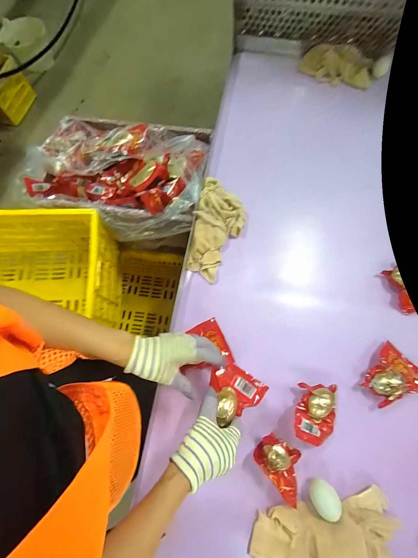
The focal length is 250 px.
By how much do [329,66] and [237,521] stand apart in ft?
3.68

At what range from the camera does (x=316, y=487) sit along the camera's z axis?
42.8 cm

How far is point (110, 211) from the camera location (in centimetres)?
64.3

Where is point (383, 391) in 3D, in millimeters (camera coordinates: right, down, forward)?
(324, 209, 466)

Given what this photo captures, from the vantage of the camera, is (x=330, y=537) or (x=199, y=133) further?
(x=199, y=133)

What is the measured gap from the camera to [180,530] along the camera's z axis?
0.43 meters

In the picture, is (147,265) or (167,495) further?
(147,265)

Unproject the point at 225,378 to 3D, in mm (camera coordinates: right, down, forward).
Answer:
(28, 171, 430)

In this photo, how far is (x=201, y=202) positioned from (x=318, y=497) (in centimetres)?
60.4

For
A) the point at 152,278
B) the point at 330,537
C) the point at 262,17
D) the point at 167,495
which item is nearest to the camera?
the point at 167,495

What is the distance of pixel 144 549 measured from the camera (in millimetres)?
275

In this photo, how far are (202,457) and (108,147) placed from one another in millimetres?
699

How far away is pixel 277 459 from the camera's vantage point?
43.2 cm

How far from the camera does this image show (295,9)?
688mm

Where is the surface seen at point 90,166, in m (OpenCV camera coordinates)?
(-0.305, -0.288, 0.644)

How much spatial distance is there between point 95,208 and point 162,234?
182 mm

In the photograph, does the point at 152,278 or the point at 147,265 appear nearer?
the point at 147,265

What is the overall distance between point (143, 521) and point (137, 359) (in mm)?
187

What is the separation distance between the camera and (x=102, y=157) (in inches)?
25.14

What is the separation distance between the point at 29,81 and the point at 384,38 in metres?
1.76

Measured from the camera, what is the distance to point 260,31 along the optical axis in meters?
0.73

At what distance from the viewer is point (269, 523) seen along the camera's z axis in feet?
1.40

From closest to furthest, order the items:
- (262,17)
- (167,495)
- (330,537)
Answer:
(167,495)
(330,537)
(262,17)
